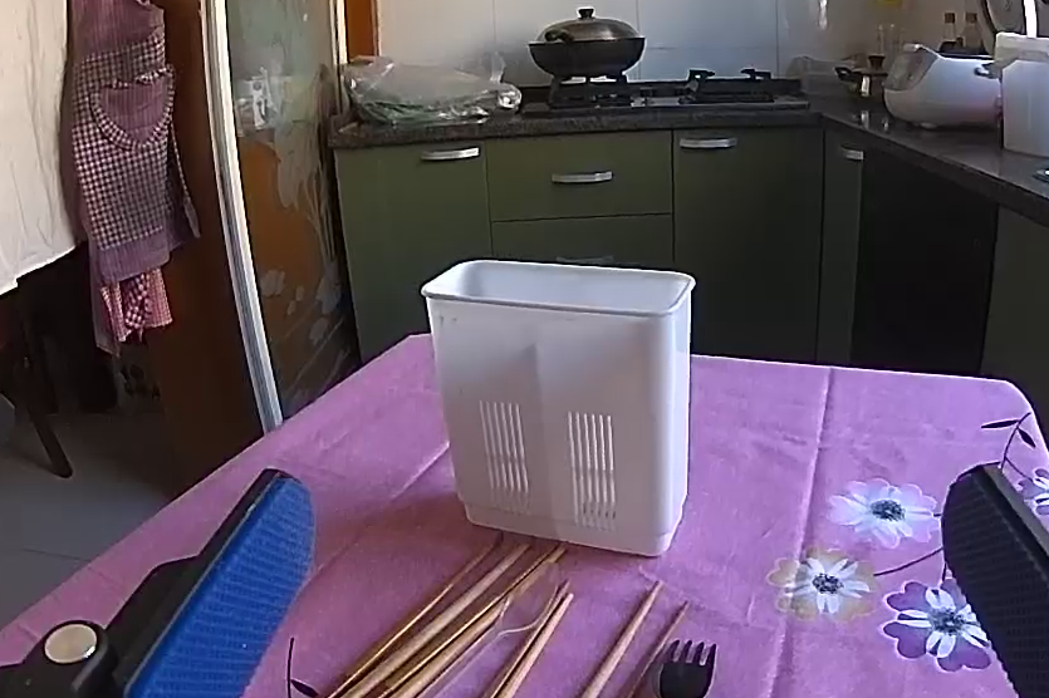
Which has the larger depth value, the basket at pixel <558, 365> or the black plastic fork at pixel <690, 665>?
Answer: The basket.
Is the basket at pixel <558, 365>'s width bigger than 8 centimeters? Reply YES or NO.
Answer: YES.
